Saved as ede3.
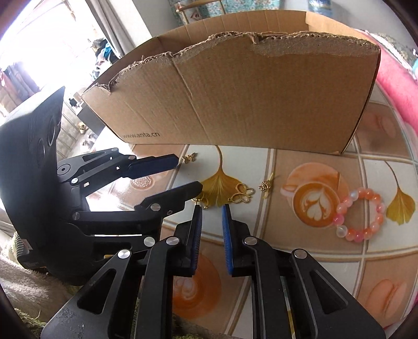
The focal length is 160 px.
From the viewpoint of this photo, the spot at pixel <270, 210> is 5.1 in away.
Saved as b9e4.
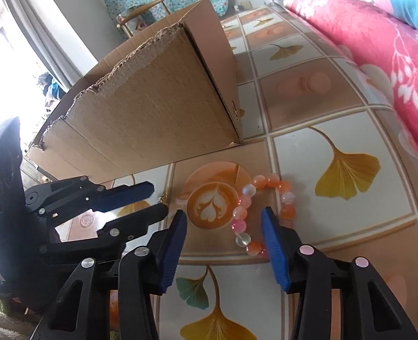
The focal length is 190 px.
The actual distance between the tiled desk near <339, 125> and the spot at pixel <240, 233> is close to 4.5 in.
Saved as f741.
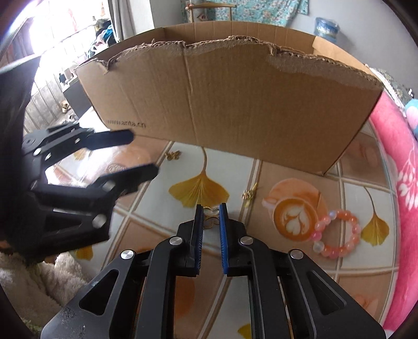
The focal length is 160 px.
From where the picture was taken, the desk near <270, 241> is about 4.5 in away.
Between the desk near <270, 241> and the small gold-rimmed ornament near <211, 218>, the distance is 2.0 in.
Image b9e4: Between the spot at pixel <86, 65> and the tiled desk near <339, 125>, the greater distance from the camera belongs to the spot at pixel <86, 65>.
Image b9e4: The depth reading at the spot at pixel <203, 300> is 4.3 in.
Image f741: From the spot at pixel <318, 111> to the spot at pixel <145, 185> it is 6.4 in.
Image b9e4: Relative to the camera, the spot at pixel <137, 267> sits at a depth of 2.7 in.
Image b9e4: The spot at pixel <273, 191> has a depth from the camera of 5.2 in.
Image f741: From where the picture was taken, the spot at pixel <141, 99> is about 5.2 in away.
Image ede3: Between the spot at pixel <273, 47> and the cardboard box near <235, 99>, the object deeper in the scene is the cardboard box near <235, 99>.
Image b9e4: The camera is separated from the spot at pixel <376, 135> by 4.1 in.
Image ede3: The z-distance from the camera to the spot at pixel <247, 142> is 6.4 in.
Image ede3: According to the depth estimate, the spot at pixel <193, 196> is 5.8 in from the camera.
